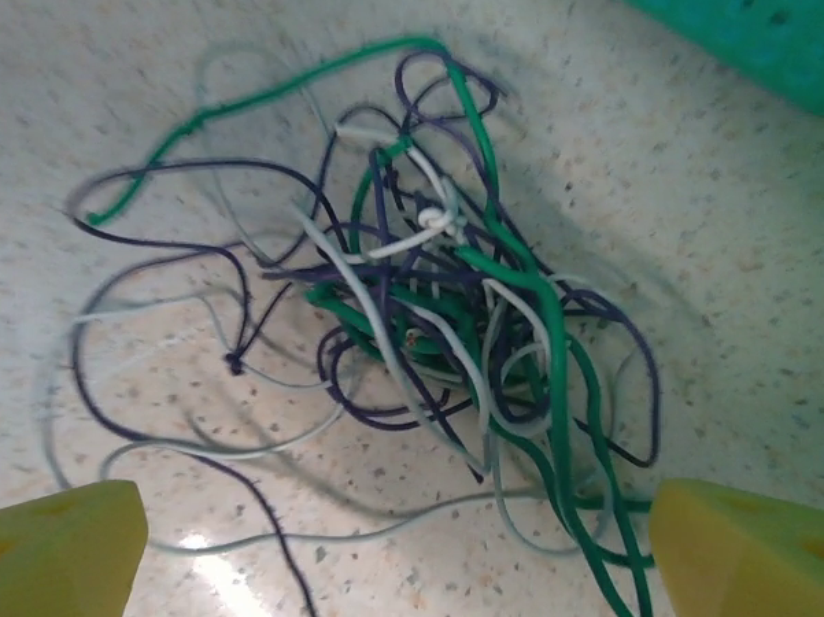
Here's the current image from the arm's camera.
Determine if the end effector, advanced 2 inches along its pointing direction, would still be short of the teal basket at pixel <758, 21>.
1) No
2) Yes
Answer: 2) Yes
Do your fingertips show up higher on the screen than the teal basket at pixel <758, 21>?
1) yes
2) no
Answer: 2) no
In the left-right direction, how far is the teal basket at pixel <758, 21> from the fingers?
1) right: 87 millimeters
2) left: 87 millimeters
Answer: 1) right: 87 millimeters
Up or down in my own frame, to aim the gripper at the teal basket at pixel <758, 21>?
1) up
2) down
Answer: 1) up
